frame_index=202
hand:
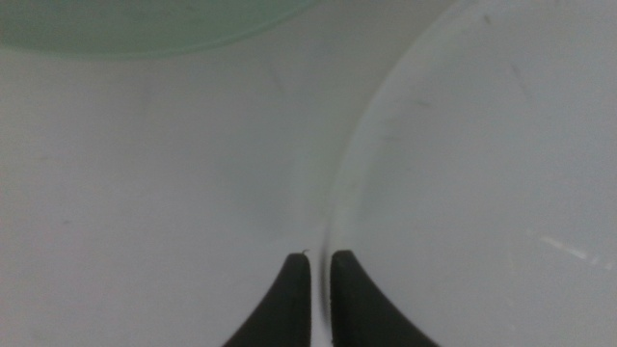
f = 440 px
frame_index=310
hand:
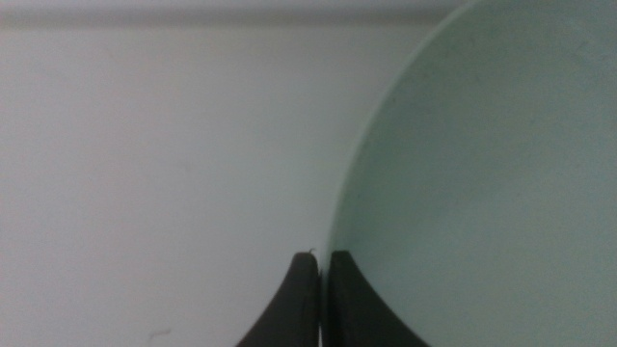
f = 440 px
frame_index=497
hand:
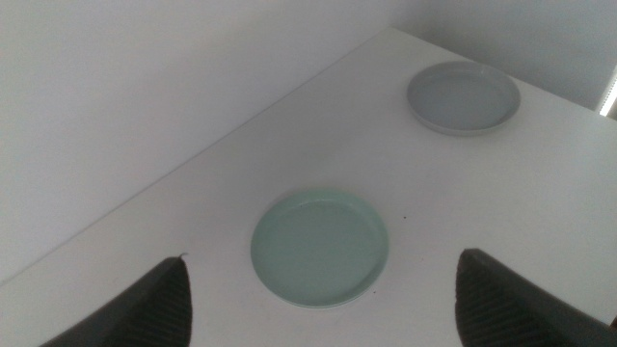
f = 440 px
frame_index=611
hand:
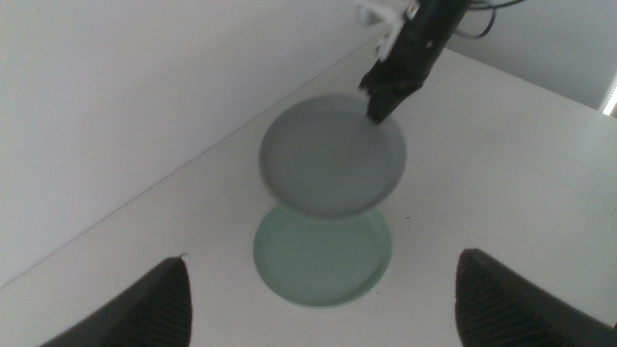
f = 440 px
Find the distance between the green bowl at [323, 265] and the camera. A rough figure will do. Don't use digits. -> Fifty-eight centimetres.
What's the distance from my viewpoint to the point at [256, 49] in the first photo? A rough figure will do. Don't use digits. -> Thirteen centimetres.
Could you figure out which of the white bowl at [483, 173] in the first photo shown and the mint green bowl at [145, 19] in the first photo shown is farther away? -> The white bowl.
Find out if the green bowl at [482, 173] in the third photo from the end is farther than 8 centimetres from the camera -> Yep.
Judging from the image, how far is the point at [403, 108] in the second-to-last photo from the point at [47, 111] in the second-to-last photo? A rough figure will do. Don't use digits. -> Fifty-four centimetres.
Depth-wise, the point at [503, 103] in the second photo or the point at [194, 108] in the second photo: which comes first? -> The point at [503, 103] in the second photo.
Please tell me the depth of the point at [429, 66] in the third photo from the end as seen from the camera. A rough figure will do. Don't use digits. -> Fifteen centimetres.
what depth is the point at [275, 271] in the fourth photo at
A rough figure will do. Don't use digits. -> Fifty-nine centimetres.
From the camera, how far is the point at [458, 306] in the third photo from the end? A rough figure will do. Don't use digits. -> Sixteen centimetres.
